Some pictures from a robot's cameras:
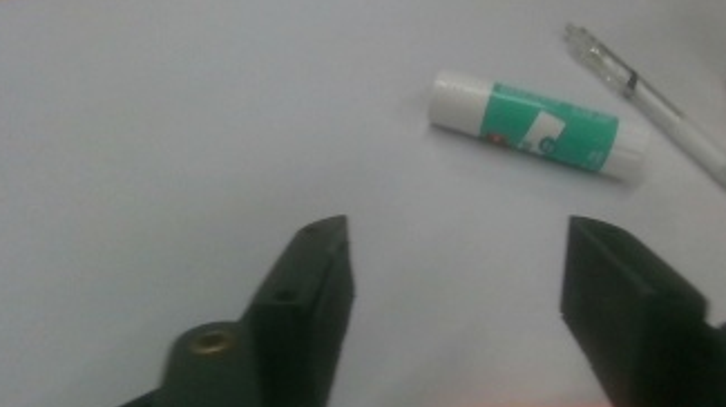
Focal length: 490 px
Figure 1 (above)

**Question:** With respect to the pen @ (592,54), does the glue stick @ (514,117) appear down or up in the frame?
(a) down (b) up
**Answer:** a

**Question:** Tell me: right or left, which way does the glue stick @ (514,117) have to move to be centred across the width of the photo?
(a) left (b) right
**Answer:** a

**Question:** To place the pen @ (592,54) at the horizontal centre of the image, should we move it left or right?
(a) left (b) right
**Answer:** a

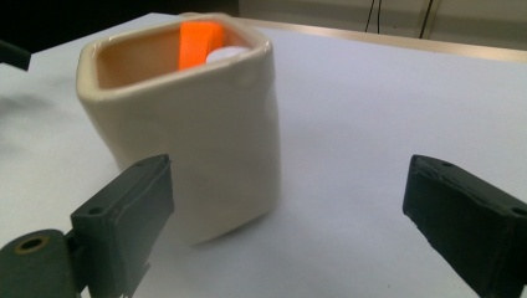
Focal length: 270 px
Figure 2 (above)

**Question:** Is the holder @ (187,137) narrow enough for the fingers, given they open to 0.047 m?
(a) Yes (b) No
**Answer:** b

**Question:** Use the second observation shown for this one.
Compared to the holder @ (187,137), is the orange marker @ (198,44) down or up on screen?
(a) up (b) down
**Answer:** a

